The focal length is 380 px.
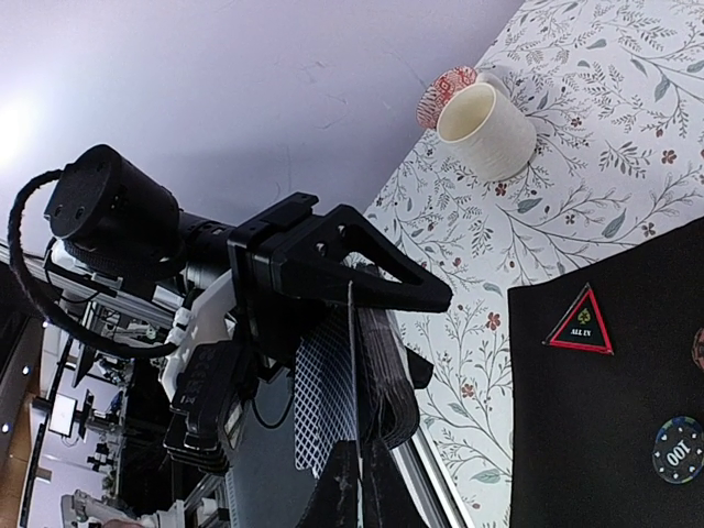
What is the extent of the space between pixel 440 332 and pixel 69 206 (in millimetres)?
384

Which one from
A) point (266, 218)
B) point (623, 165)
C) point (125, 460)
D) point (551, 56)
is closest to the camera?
point (266, 218)

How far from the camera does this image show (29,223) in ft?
1.785

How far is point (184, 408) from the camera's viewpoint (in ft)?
0.400

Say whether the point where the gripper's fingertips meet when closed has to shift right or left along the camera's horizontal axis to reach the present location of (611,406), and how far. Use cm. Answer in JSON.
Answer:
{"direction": "right", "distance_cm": 20.6}

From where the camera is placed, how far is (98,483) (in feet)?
8.841

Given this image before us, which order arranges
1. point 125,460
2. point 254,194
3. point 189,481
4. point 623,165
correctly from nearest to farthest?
point 623,165 → point 254,194 → point 125,460 → point 189,481

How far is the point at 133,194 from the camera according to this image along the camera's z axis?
16.8 centimetres

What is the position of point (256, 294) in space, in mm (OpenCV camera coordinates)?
(-47, 16, 178)

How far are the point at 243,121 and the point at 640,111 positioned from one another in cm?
57.7

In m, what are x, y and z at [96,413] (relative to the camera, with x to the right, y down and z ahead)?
(-2.559, 1.501, 2.905)

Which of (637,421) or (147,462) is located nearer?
(637,421)

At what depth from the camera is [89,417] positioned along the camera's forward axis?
2.661 m

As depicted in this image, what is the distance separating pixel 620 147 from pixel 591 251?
0.390 feet

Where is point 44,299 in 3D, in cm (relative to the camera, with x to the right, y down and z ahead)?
(-12.3, 1.5, 11.3)

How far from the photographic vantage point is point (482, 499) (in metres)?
0.292

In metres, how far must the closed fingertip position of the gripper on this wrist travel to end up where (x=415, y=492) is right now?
0.335

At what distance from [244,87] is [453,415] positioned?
1.852 ft

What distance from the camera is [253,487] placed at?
0.615 meters

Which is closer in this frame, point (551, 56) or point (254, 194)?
point (551, 56)

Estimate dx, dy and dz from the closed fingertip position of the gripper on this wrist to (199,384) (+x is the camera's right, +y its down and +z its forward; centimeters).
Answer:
(-6.1, -0.5, 3.8)

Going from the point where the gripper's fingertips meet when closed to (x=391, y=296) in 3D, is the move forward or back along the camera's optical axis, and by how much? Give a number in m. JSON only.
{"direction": "forward", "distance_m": 0.069}

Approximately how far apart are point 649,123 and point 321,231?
357 mm

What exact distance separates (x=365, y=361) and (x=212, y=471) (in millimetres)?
76

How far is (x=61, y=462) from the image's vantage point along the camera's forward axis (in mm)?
2630

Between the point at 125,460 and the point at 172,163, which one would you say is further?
the point at 125,460

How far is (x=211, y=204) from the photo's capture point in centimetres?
65.3
